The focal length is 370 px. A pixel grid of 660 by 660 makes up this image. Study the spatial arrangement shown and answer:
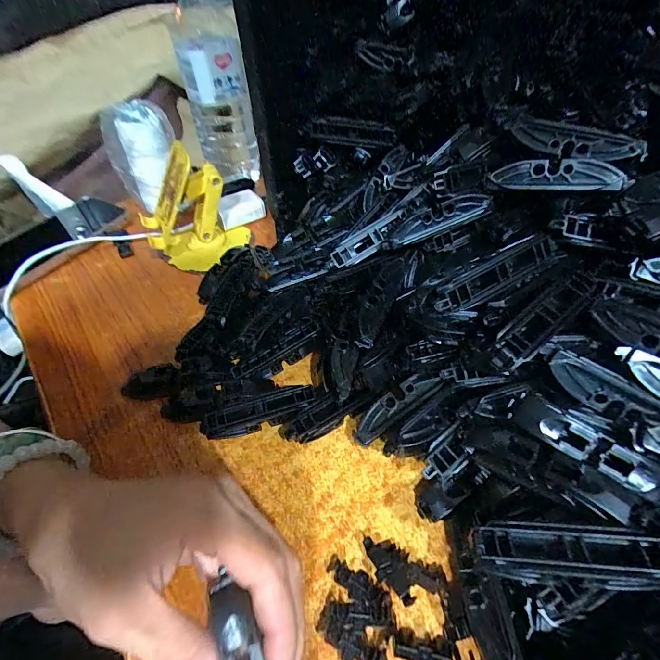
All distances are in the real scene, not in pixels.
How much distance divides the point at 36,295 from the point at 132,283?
0.088 m

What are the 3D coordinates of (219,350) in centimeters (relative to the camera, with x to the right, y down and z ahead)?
(-8.5, 1.6, 28.5)

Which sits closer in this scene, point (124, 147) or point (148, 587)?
point (148, 587)

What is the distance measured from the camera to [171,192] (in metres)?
0.354

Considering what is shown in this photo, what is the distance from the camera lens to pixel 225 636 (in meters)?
0.141

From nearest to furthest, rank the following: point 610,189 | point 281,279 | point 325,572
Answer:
point 325,572
point 610,189
point 281,279

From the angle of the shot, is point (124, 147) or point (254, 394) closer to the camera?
point (254, 394)

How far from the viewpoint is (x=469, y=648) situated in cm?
18.0

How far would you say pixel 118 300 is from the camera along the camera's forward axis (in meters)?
0.358

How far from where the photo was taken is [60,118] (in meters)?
0.662

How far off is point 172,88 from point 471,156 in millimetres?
590

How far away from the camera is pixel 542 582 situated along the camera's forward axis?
0.153 meters

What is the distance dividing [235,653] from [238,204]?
1.293 feet

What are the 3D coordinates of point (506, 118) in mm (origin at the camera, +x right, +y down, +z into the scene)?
(121, -145, 255)

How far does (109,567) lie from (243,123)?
47.3 cm

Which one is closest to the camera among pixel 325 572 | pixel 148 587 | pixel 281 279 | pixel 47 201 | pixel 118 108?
pixel 148 587

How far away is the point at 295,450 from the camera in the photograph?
0.249 meters

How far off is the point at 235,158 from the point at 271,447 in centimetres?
39.2

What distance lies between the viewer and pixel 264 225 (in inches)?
17.02

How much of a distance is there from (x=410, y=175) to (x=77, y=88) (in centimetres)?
71.7

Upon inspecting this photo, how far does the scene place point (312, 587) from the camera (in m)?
0.198

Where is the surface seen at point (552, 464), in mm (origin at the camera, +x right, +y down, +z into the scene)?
(106, 64, 178)

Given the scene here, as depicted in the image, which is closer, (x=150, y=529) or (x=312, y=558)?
(x=150, y=529)
